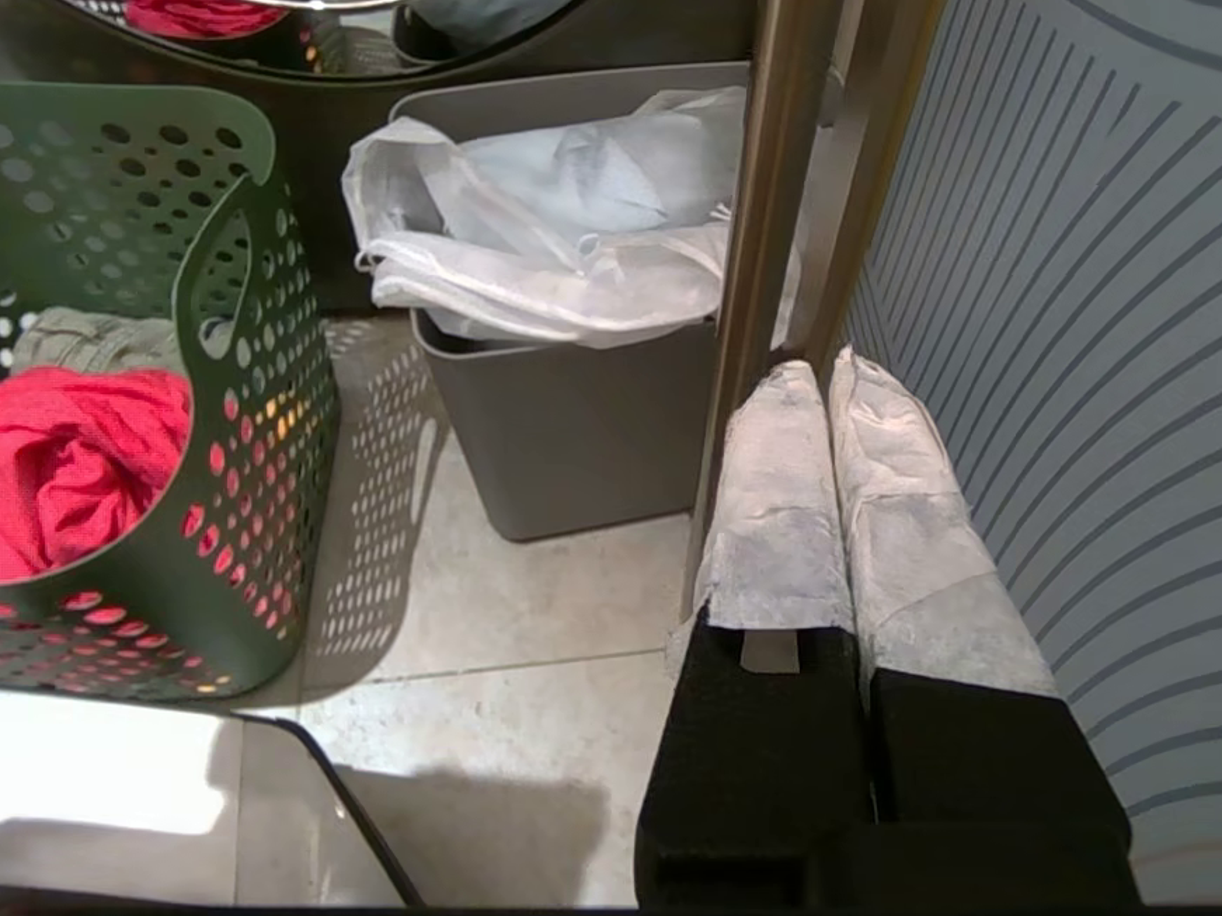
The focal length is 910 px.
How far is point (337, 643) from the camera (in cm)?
73.0
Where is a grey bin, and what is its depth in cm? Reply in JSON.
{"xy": [574, 418], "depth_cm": 64.3}
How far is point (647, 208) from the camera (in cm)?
60.3
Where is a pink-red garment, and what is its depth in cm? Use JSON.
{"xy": [176, 11], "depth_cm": 63.2}
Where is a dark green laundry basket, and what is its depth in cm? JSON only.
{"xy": [89, 198], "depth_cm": 69.3}
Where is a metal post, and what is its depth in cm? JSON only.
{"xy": [762, 254], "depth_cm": 33.8}
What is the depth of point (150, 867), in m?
0.627
